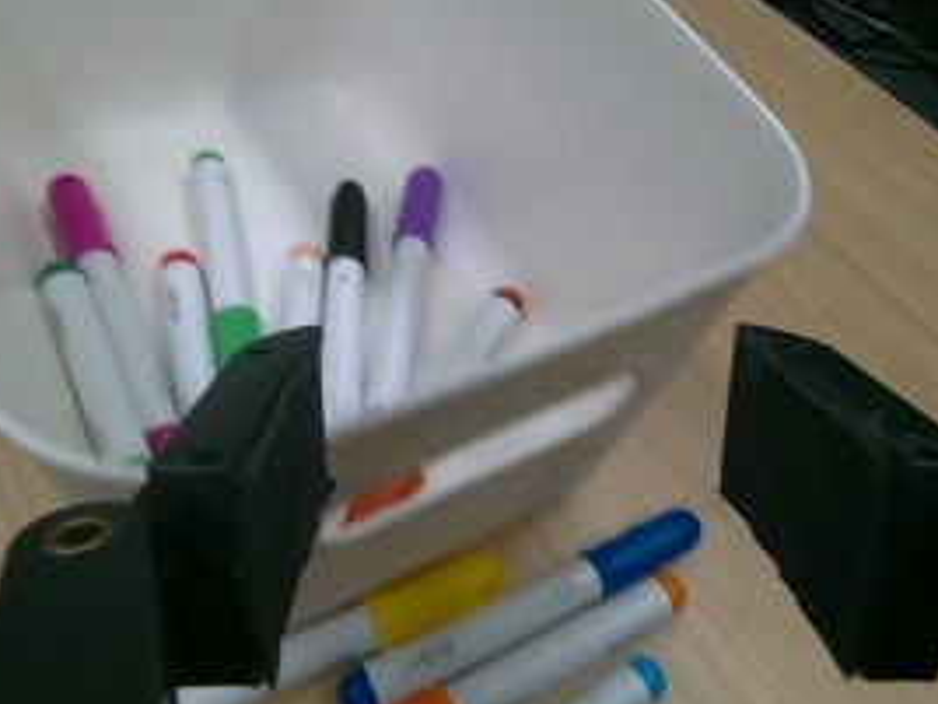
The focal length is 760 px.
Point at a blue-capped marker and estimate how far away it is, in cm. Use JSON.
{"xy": [418, 667], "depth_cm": 22.6}
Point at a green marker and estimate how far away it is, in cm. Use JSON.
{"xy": [232, 299], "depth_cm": 28.2}
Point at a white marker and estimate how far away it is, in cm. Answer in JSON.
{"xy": [99, 387], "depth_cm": 25.0}
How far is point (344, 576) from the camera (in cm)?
20.2
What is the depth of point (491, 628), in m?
0.235
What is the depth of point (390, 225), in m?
0.334
